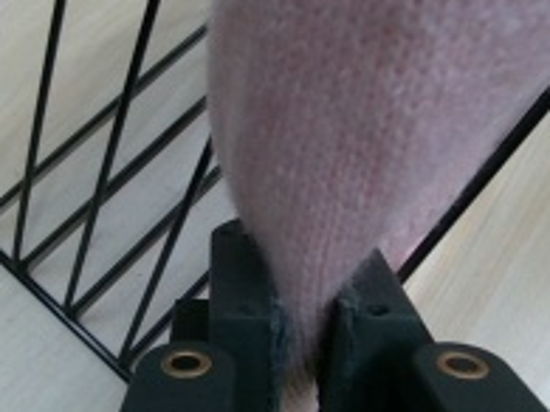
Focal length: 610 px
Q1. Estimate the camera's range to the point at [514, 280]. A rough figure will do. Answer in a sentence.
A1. It's roughly 29 cm from the lens.

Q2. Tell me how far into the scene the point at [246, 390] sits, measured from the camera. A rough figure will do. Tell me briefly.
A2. 8 cm.

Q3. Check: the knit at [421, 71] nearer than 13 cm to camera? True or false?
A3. True.

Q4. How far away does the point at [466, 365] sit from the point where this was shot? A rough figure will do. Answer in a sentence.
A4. The depth is 8 cm.

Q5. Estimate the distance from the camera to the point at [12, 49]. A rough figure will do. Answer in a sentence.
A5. That's 31 cm.

